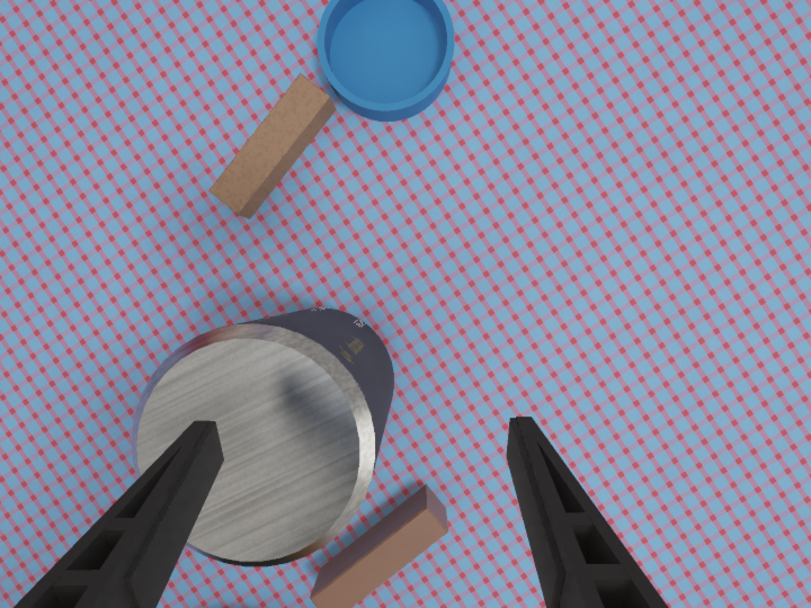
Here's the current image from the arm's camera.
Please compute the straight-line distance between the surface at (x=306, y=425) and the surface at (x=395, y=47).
0.19 metres.

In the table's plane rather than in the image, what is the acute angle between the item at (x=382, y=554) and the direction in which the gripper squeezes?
39°.

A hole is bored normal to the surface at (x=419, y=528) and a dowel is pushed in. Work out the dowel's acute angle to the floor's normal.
0°.

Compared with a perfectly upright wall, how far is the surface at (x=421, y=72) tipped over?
90°.

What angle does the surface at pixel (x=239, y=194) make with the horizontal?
0°.

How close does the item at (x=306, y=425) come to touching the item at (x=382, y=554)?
0.04 metres.

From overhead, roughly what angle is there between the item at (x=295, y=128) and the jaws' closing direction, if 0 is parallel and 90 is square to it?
50°.

